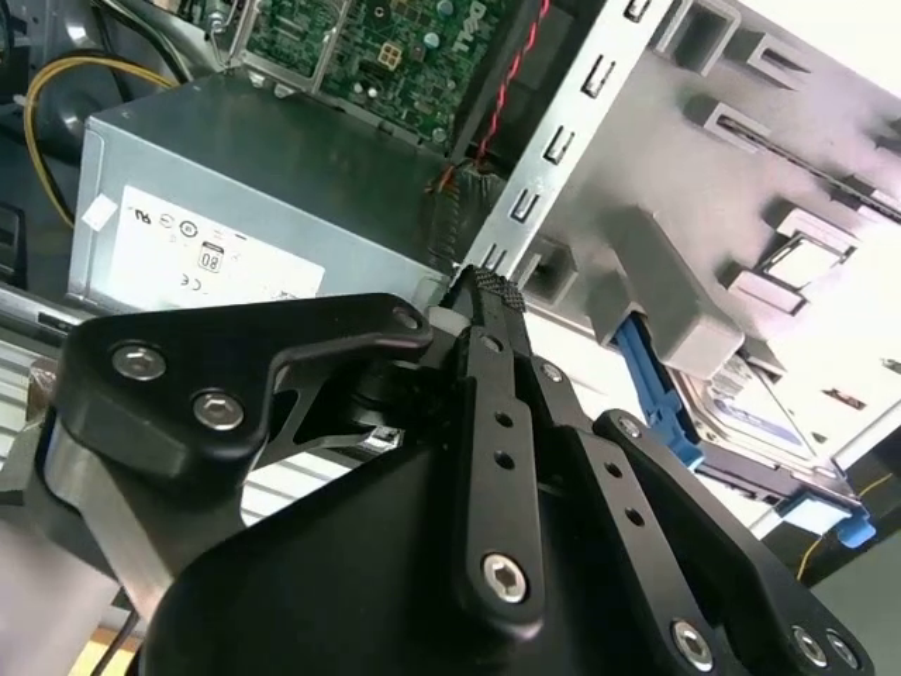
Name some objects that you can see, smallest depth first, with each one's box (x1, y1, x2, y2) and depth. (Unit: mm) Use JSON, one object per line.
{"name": "silver power supply unit", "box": [69, 75, 494, 311], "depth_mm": 202}
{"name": "blue plastic drive bracket", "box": [836, 506, 877, 549], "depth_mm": 276}
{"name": "yellow cable", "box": [24, 55, 176, 228], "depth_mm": 278}
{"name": "hard drive", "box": [669, 356, 857, 506], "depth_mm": 284}
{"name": "blue plastic drive bracket", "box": [614, 314, 704, 470], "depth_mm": 289}
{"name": "green circuit board", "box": [248, 0, 512, 151], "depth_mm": 303}

